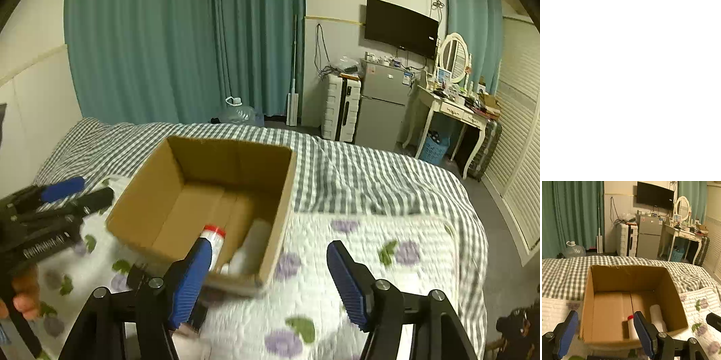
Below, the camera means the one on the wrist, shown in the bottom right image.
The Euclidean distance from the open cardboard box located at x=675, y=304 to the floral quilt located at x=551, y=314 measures 343 mm.
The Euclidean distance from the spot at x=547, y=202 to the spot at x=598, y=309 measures 1981 mm.
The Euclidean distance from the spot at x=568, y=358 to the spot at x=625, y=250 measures 1733 mm.
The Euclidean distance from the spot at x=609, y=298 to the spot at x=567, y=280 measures 174 mm.
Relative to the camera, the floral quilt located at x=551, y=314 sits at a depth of 243 mm.
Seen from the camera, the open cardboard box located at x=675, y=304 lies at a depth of 262 mm.
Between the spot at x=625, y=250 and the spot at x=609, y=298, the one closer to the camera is the spot at x=609, y=298.
